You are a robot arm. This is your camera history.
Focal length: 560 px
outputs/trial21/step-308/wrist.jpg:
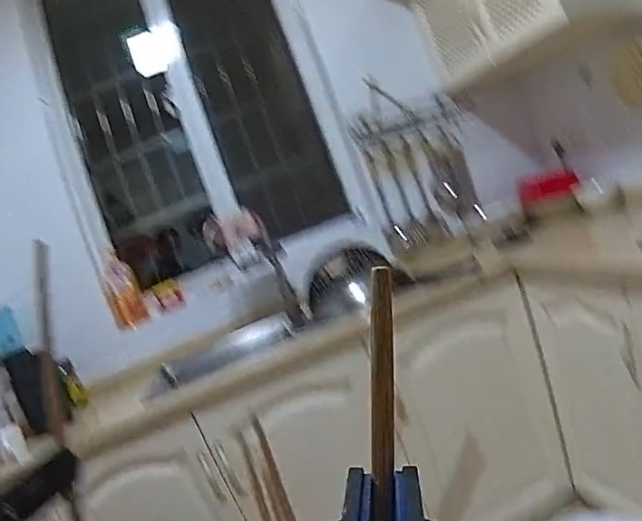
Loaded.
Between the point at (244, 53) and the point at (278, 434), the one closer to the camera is the point at (278, 434).
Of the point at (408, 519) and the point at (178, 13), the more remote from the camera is the point at (178, 13).
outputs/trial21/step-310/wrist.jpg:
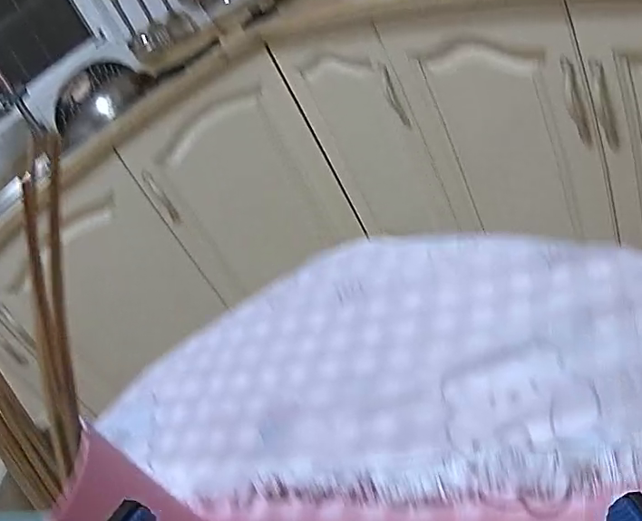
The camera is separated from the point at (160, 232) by 1.24 metres.
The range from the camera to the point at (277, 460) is 0.30 metres.
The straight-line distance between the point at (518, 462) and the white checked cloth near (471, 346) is 0.09 metres.
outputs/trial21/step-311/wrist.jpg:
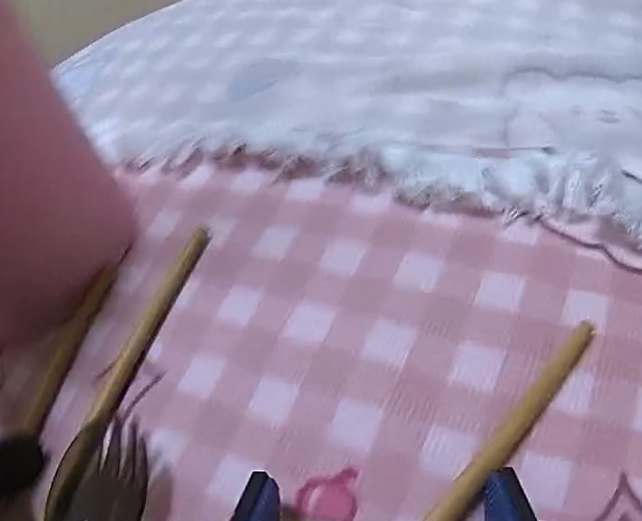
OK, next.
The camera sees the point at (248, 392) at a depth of 0.15 metres.
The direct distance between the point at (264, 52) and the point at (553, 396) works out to 0.21 metres.
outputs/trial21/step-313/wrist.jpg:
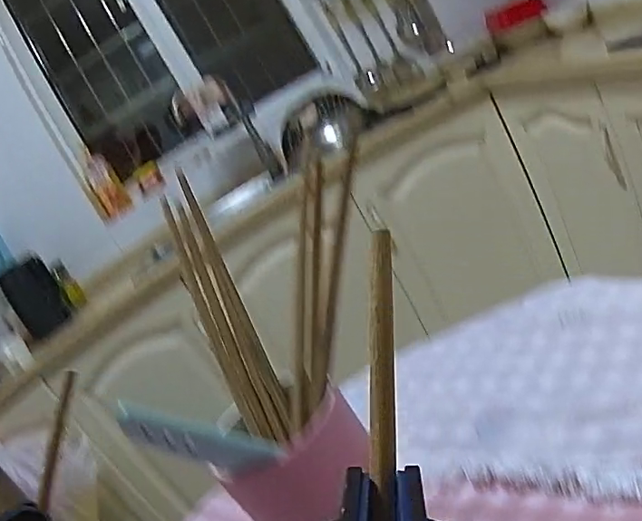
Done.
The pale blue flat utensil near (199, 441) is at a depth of 0.23 metres.
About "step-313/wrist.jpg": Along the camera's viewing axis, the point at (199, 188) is 1.79 metres out.
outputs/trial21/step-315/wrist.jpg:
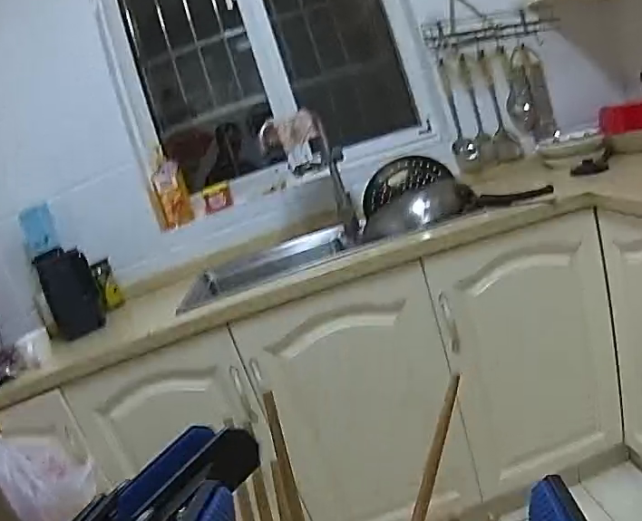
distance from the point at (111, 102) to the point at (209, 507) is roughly 1.71 metres
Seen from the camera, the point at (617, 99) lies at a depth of 1.69 metres.
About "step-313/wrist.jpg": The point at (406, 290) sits 1.36 metres from the camera.
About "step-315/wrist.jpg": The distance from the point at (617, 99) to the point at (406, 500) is 1.47 metres.
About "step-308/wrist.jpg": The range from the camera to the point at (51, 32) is 1.76 metres.
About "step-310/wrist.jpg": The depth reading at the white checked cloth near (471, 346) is 0.30 metres.
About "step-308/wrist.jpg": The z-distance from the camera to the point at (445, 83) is 1.86 metres.
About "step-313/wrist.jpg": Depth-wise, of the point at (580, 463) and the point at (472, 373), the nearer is the point at (580, 463).
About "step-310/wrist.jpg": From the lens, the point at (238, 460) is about 0.32 metres away.
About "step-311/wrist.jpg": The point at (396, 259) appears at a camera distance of 0.16 metres.
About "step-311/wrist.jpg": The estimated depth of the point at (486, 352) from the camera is 0.14 metres.
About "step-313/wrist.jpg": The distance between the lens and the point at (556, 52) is 1.21 metres.
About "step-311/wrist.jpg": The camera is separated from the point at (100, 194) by 0.18 metres.
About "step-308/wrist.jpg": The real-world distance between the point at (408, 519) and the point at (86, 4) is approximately 2.16 metres.
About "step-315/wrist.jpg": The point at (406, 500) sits 1.27 metres from the camera.
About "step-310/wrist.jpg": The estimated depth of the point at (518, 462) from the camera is 0.23 metres.
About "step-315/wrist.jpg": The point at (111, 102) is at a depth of 1.60 metres.
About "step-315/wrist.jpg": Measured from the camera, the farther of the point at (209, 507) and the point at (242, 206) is the point at (242, 206).
